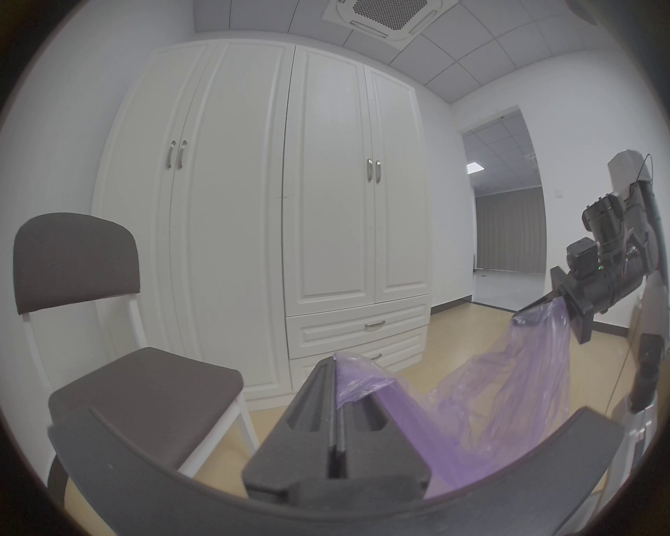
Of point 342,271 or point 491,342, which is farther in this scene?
point 491,342

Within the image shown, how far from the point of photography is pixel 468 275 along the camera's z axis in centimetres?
209.8

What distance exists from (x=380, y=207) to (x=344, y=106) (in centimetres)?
52.3

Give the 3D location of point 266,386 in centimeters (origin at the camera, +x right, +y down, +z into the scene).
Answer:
(-28.6, 48.9, 64.3)

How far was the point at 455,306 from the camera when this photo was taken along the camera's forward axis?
2.018 metres

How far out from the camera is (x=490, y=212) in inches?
187.88

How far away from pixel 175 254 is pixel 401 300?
0.974 m

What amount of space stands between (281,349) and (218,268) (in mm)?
382

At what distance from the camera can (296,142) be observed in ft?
2.003

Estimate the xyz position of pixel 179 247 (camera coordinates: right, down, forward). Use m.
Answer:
(-0.523, -0.070, 0.491)

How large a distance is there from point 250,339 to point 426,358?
105.2 cm

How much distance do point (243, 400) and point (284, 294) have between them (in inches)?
15.07

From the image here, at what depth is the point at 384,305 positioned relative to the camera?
825 millimetres

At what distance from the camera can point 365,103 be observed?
709mm

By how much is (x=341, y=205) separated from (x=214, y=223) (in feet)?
1.568

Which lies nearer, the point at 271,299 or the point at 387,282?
the point at 271,299

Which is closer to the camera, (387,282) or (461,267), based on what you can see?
(387,282)

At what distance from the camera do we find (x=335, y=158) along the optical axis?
678mm

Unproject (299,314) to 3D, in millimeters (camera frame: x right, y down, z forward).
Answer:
(-137, 174, 674)

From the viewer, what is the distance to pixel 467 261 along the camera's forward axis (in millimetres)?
2056

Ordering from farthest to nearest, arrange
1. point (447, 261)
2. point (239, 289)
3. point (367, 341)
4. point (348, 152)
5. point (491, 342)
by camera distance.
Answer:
point (447, 261) → point (491, 342) → point (367, 341) → point (348, 152) → point (239, 289)

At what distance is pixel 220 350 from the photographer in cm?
56.7

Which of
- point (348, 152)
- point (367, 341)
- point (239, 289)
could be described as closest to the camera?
point (239, 289)
